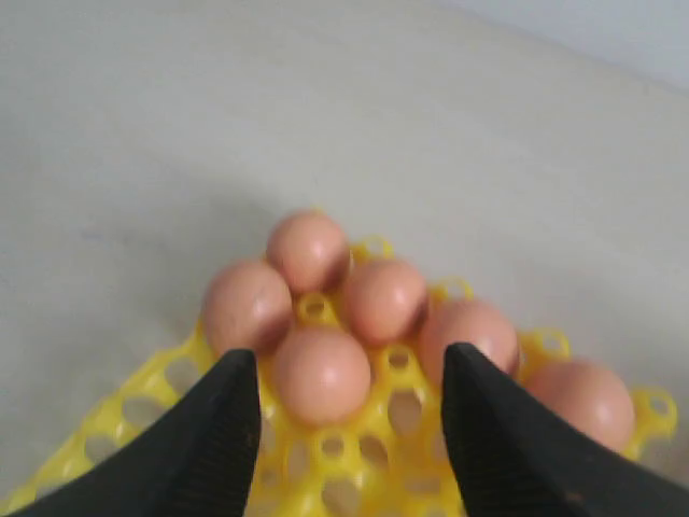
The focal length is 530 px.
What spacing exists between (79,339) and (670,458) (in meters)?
0.308

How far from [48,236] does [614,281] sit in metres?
0.348

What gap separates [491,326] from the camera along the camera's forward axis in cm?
21.8

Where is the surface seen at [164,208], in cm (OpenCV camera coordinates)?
(-11.9, -1.9, 35.6)

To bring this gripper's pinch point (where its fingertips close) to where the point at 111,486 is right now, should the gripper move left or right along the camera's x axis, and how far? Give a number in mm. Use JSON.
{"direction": "left", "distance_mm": 31}

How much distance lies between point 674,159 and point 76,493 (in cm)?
38.8

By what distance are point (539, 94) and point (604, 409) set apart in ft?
0.883

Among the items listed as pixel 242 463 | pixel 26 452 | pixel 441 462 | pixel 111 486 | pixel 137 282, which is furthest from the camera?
pixel 137 282

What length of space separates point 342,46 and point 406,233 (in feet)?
0.668

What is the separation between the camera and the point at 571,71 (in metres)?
0.412

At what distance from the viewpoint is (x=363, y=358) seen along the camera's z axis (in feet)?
0.687

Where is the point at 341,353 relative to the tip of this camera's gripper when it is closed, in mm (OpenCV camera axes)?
(-2, 11, 82)

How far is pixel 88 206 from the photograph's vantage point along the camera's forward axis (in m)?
0.361

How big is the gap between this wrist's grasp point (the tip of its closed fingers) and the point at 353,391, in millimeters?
83

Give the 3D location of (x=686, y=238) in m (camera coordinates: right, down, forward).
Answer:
(0.202, 0.001, 0.314)

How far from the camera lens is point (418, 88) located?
412mm

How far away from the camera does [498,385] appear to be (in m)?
0.095

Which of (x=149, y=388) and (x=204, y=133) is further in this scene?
(x=204, y=133)

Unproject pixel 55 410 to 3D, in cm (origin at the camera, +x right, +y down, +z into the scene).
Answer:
(-15.0, 9.1, 28.0)

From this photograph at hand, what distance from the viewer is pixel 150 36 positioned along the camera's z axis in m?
0.480

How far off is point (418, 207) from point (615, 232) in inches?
4.63

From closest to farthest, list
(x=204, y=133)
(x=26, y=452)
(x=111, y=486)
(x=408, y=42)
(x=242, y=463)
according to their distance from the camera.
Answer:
(x=111, y=486)
(x=242, y=463)
(x=26, y=452)
(x=204, y=133)
(x=408, y=42)

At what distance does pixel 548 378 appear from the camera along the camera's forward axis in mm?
208

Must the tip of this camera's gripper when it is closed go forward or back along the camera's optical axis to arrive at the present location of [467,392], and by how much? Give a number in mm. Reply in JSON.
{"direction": "back", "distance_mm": 21}

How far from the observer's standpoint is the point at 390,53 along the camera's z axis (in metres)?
0.442

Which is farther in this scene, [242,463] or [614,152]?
[614,152]
